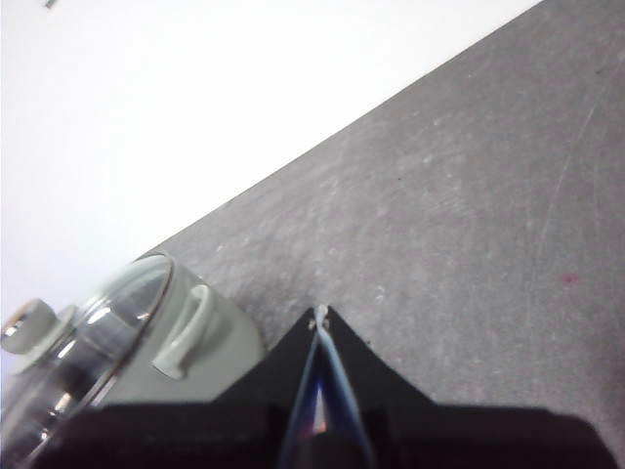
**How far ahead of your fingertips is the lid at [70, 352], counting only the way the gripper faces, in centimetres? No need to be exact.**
20

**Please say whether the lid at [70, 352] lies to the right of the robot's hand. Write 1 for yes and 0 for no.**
0

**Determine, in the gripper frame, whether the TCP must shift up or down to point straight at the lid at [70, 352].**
down

